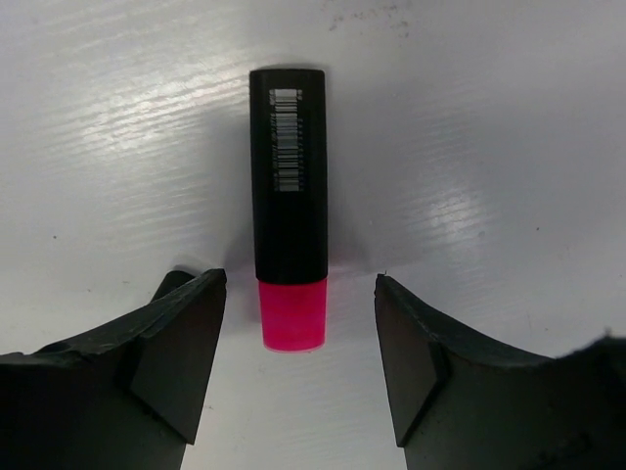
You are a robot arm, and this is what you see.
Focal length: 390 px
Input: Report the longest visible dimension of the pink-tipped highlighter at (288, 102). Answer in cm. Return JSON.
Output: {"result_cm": 10}
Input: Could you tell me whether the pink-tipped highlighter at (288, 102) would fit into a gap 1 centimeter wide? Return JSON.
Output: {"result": false}
